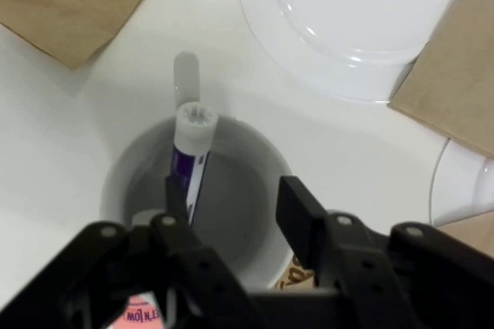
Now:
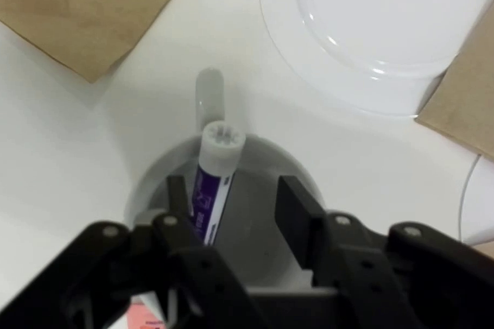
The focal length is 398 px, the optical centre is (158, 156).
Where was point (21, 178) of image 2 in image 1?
[4, 165]
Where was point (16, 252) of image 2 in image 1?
[0, 238]
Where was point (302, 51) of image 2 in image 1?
[279, 39]
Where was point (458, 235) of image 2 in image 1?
[429, 218]
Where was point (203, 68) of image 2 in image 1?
[179, 53]
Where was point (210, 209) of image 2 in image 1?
[187, 189]
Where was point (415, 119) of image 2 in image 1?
[388, 105]
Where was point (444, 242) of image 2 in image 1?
on the gripper
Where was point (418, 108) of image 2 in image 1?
[391, 94]
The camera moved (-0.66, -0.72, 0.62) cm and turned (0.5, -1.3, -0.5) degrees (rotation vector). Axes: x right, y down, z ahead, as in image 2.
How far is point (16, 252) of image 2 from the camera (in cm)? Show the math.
Same point in image 1: (0, 238)
Lens distortion: small
Without the rotation = (0, 238) rotated by (-0.5, 1.3, 0.5) degrees = (9, 240)
Shift in y = 240 − 252 = -12 px
Pixels from centre = 240 − 156 = 84 px
Depth = (focal length × move down − pixels from centre × move ahead) ÷ shift = (398 × (-0.72) − 84 × 0.62) ÷ (-12) = (-286.56 − 52.08) ÷ (-12) = -338.64 ÷ (-12) = 28.2 cm
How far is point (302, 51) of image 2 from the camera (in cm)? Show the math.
Same point in image 1: (279, 39)
Lens distortion: small
Without the rotation = (279, 39) rotated by (-0.5, 1.3, 0.5) degrees = (290, 43)
Shift in x = 290 − 302 = -12 px
Pixels from centre = 290 − 158 = 132 px
Depth = (focal length × move right − pixels from centre × move ahead) ÷ shift = (398 × (-0.66) − 132 × 0.62) ÷ (-12) = (-262.68 − 81.84) ÷ (-12) = -344.52 ÷ (-12) = 28.7 cm
